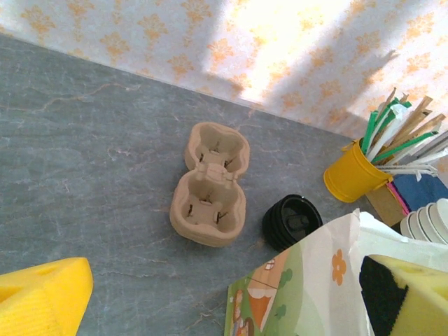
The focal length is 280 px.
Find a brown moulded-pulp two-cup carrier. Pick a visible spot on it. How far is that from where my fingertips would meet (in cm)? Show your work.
Where the fingertips would meet: at (224, 270), depth ~ 9.4 cm
Brown moulded-pulp two-cup carrier: at (207, 211), depth ~ 43.4 cm
Ahead = object depth - fingertip depth = 43.4 - 9.4 = 34.0 cm
Right of the fingertips ~ -2.2 cm
Down from the fingertips ~ 3.3 cm
Straight-line distance = sqrt(ahead**2 + right**2 + down**2) = sqrt(34.0**2 + (-2.2)**2 + 3.3**2) = 34.2 cm
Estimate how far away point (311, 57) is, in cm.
60.3
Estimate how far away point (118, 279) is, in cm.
36.1
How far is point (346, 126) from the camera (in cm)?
76.5
